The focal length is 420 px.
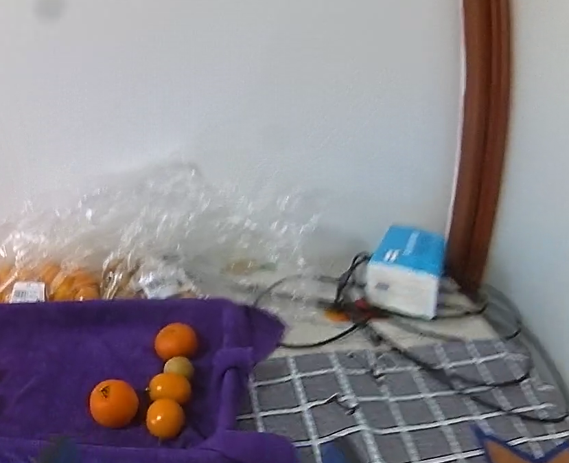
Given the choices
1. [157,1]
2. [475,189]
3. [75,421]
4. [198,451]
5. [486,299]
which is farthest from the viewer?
[475,189]

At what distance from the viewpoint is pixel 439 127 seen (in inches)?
23.76

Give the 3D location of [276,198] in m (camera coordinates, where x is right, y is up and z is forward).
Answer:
(-0.008, 0.039, 0.492)

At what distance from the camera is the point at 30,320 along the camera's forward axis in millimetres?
412

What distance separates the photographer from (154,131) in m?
0.530

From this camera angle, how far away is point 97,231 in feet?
1.670

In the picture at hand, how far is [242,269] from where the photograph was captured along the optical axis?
0.524 m

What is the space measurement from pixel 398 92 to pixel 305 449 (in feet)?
1.583

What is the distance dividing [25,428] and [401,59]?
635mm

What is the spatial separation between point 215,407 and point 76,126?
0.403 m

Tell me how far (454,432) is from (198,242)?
1.166 feet

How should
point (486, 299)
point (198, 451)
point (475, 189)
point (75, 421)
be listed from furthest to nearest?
point (475, 189) → point (486, 299) → point (75, 421) → point (198, 451)

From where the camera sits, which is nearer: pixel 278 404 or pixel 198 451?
pixel 198 451

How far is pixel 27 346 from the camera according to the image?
0.393m

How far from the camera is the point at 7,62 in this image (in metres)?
0.446

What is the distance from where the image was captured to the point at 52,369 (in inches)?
14.17

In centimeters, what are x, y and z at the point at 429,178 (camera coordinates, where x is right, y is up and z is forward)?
(22.4, 9.0, 62.9)

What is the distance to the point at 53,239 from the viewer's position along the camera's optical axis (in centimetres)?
49.6

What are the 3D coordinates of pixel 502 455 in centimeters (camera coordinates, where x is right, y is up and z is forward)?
(20.2, -17.6, 29.8)

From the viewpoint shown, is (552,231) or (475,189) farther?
(475,189)

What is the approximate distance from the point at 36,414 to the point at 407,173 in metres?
0.572

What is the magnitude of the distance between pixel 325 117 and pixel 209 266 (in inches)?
10.13

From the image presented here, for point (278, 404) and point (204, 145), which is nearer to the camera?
point (278, 404)
